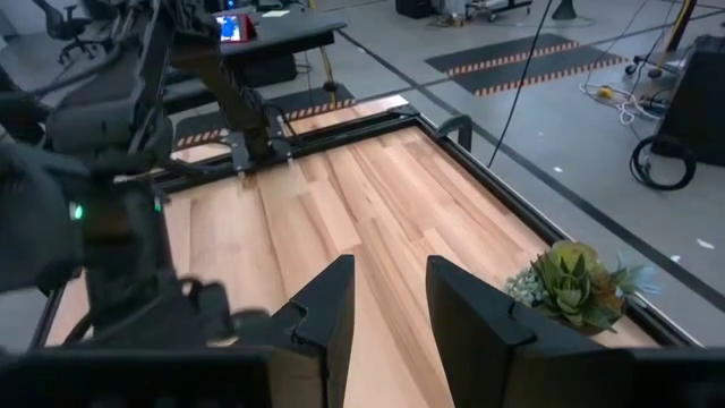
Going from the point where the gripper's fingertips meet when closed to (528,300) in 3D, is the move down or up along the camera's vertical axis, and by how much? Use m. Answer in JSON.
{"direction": "down", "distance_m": 0.088}

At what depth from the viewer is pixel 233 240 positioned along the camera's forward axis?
2.073 ft

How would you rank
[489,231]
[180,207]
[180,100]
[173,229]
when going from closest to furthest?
[489,231] → [173,229] → [180,207] → [180,100]

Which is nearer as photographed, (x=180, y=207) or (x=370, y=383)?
(x=370, y=383)

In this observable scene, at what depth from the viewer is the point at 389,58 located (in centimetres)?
395.0

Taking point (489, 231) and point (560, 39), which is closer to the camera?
point (489, 231)

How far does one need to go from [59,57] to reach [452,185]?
5.61m

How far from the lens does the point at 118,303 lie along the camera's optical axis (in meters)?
0.25

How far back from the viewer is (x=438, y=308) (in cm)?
9.3

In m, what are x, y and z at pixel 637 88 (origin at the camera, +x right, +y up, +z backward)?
(2.149, 0.918, -2.808)

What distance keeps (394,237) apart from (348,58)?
3887 millimetres

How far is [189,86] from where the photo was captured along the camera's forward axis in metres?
1.08

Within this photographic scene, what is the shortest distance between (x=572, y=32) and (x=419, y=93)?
227.3cm

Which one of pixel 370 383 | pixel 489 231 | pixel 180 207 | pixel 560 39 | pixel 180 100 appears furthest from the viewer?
pixel 560 39

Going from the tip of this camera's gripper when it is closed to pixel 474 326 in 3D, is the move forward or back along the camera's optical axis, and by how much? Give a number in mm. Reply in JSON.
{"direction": "back", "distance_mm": 36}

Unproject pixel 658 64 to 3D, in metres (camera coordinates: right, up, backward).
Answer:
(2.342, 1.123, -2.840)

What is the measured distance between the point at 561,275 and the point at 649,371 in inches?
15.22

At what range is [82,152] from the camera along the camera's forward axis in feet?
0.83

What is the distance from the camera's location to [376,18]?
5.29 metres

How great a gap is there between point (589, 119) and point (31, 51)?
647.9 centimetres

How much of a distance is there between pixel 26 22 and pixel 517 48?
614.3 centimetres

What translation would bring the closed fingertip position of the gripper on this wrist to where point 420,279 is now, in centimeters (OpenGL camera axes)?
(7.8, -8.5, -42.0)

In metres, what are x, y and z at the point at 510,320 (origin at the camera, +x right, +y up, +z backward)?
(0.027, -0.020, -0.066)

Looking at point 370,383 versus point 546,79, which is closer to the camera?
point 370,383

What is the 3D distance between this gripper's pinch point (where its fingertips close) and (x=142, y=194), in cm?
23.5

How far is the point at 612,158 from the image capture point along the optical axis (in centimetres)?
221.6

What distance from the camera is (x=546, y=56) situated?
11.836 ft
